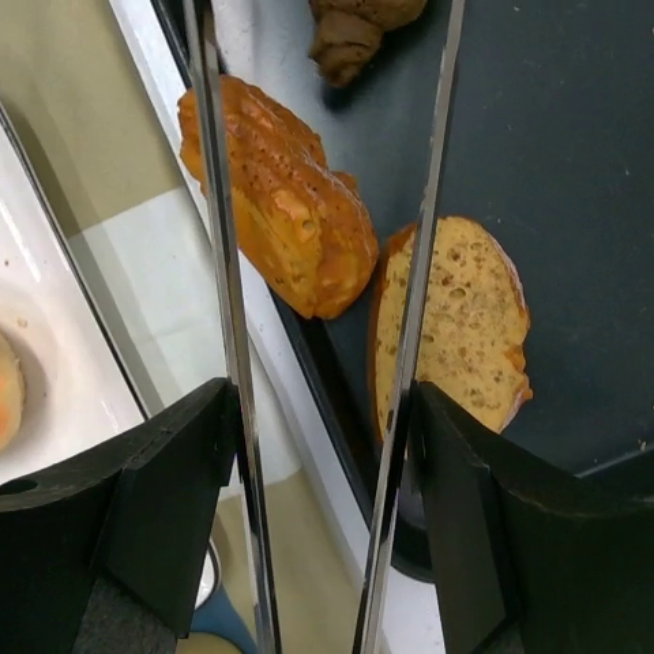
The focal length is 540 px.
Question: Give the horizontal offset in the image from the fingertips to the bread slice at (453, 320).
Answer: 5.4 cm to the right

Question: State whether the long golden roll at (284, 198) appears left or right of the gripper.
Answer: Left

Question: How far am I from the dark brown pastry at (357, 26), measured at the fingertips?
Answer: 13.9 cm

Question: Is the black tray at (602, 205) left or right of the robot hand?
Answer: Right

